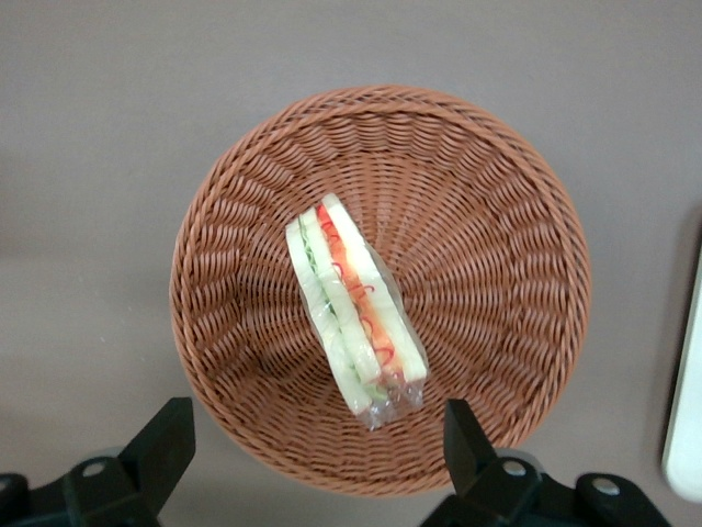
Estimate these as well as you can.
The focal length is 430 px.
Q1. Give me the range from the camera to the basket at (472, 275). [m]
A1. About 0.333m

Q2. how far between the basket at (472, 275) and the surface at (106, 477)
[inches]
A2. About 11.1in

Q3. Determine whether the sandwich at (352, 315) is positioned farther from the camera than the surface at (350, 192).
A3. Nope

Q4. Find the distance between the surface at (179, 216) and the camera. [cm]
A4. About 33.8cm

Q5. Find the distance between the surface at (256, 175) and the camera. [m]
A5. About 0.294m

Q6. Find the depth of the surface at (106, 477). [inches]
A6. About 4.0in

